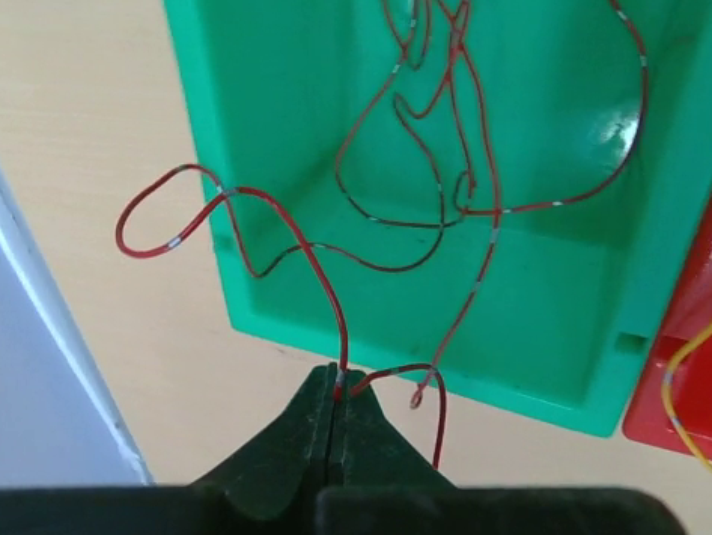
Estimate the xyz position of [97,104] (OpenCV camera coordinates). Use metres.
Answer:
(-0.116, -0.072, 0.270)

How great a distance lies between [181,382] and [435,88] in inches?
10.37

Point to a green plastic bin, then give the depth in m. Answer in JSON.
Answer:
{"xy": [541, 347], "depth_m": 0.168}

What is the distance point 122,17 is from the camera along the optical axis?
0.238 m

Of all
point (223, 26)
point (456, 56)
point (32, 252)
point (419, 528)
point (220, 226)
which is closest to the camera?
point (419, 528)

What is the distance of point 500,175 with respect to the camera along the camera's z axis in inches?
8.17

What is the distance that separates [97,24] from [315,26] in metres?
0.115

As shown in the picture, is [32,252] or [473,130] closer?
[473,130]

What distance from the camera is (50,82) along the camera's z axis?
0.273 metres

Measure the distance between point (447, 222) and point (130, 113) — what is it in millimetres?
151

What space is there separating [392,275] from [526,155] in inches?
2.40

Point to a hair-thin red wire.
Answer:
(267,199)

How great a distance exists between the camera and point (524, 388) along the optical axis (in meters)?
0.159

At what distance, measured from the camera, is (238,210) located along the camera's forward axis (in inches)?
6.57

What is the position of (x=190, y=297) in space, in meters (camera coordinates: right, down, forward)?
(-0.091, 0.017, 0.324)

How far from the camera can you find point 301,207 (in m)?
0.200

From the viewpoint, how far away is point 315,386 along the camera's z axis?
0.398 feet

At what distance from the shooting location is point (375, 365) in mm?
175

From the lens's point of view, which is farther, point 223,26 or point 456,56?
point 456,56
